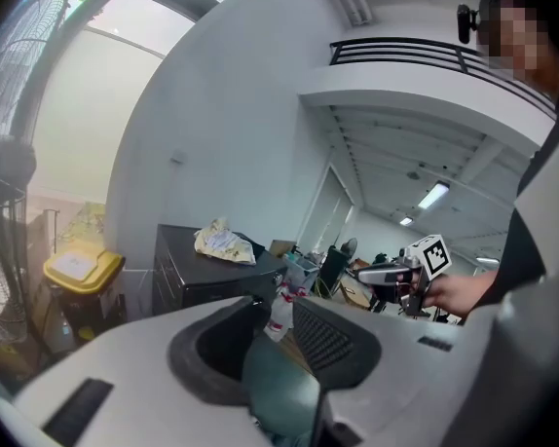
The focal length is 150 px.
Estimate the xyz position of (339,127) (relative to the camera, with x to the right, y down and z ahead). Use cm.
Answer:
(95.2, -151.6, 199.2)

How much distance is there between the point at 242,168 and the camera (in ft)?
3.951

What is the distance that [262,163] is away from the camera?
4.416 ft

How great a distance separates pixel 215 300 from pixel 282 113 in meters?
1.624

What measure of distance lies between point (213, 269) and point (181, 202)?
26.90 inches

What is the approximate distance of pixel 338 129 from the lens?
1997 millimetres

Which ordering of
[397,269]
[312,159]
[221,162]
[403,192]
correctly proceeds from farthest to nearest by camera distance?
[403,192]
[312,159]
[221,162]
[397,269]

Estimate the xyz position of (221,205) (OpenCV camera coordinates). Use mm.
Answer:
(-491, -151, 1183)

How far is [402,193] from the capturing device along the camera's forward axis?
120.41 inches

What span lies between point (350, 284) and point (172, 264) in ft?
11.546

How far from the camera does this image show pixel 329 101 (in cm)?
125.8

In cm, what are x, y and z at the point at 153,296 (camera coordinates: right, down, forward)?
(-77.2, 45.1, 66.5)

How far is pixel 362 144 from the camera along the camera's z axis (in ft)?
7.147

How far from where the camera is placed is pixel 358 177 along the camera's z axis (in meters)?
3.681

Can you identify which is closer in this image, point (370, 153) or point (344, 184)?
point (370, 153)

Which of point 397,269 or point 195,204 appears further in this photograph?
point 195,204

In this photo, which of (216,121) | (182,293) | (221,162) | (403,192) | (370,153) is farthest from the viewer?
(403,192)

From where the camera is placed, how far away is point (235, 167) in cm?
114.9

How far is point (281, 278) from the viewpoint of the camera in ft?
2.597

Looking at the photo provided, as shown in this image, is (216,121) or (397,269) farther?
(216,121)

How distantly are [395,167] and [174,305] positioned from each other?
11.256 ft

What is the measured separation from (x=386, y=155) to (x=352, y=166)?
1.009 metres

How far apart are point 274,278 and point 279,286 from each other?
0.134 meters
